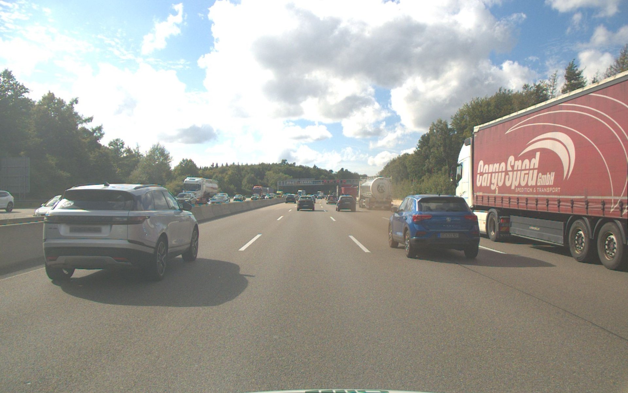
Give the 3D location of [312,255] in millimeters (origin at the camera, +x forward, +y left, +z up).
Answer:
(13659, 169, -1524)

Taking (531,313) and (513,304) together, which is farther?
(513,304)

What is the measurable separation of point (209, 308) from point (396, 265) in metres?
5.55

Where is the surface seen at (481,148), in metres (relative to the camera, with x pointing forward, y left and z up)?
(20.39, -6.27, 1.65)

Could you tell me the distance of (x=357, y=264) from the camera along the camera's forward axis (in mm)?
11926

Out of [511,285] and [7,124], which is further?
[7,124]

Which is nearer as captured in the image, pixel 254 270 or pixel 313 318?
pixel 313 318

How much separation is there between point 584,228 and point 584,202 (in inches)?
23.5

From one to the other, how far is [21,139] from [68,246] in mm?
77598

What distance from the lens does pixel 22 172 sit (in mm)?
58053

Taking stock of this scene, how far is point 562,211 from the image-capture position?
43.8ft

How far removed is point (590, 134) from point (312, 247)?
7809 millimetres

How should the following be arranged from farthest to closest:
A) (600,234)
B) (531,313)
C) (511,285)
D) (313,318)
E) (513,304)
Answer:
(600,234) → (511,285) → (513,304) → (531,313) → (313,318)

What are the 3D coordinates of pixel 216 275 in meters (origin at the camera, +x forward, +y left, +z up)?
(10.11, 1.96, -1.49)

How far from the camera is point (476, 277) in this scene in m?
10.1

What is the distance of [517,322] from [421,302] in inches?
59.4

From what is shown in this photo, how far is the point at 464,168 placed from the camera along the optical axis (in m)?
22.2

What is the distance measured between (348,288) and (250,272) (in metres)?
2.52

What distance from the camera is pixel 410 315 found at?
6.83 metres

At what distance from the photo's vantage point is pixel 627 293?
28.0 ft

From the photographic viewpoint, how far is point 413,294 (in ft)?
27.2

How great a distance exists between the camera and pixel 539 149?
48.8ft

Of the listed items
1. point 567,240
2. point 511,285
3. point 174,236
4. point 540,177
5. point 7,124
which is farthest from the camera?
point 7,124
